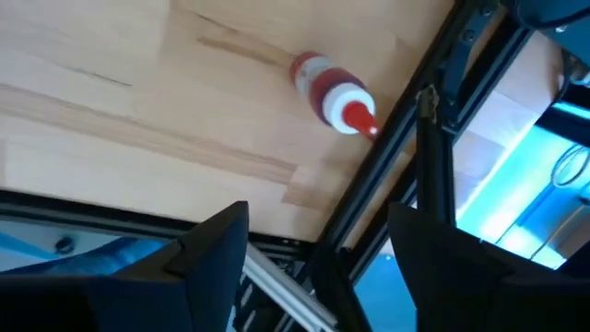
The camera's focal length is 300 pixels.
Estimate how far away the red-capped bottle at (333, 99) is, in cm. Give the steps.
Real size: about 3.3 cm
Edge pixels: (320, 118), (352, 74)
Size in the image = sqrt((352 - 320)^2 + (118 - 74)^2) = 54 px
Distance = focal length * real size / size in the image = 300 * 3.3 / 54 = 18.3 cm
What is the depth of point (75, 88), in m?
0.219
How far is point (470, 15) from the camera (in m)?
0.233
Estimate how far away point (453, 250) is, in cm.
7.1
